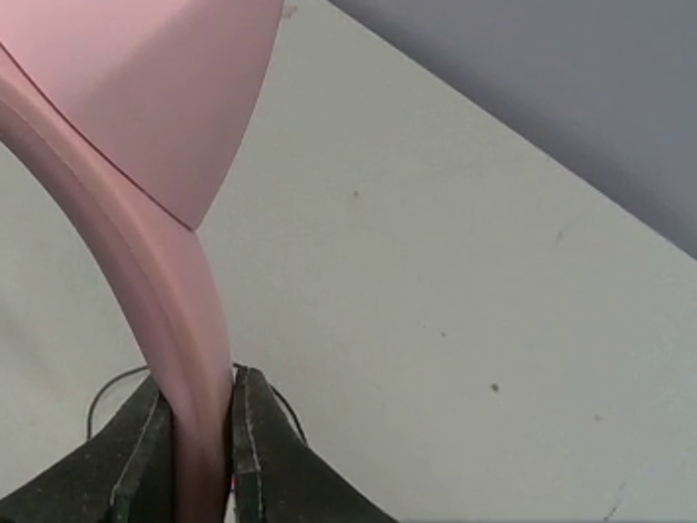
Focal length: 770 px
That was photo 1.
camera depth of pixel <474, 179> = 71.1 cm.
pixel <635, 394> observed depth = 59.0 cm.
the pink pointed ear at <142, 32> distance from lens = 10.5 cm.
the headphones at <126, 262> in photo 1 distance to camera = 10.8 cm.
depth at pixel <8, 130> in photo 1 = 9.9 cm.
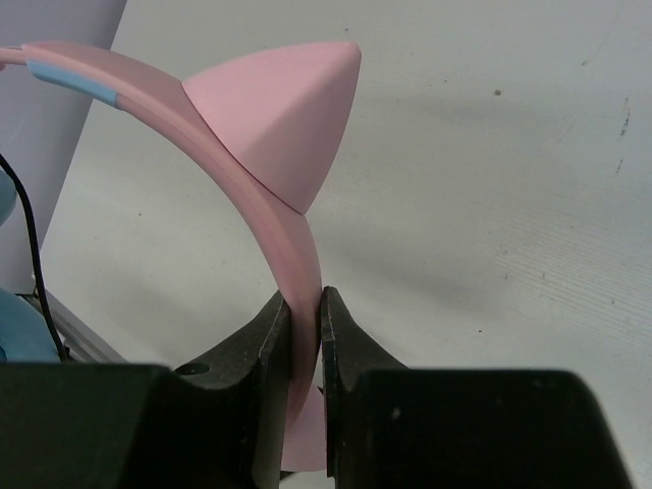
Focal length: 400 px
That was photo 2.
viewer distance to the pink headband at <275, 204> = 11.0 cm.
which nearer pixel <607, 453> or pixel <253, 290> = Pixel <607, 453>.
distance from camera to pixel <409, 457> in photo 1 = 54.1 cm.
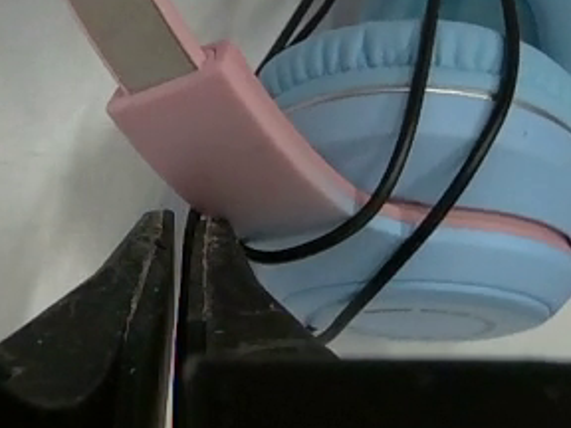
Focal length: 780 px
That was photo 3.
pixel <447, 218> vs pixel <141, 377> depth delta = 7.0 cm.
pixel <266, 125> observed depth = 12.6 cm.
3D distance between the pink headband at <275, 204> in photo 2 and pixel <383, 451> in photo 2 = 8.6 cm.
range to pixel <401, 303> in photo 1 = 62.0 cm.
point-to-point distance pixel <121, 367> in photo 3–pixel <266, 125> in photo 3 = 5.8 cm.
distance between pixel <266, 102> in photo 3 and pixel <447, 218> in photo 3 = 4.2 cm.
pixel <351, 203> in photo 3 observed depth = 14.1 cm.
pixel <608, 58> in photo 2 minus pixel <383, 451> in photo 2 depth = 31.5 cm.
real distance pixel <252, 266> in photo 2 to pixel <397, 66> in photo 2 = 29.2 cm.
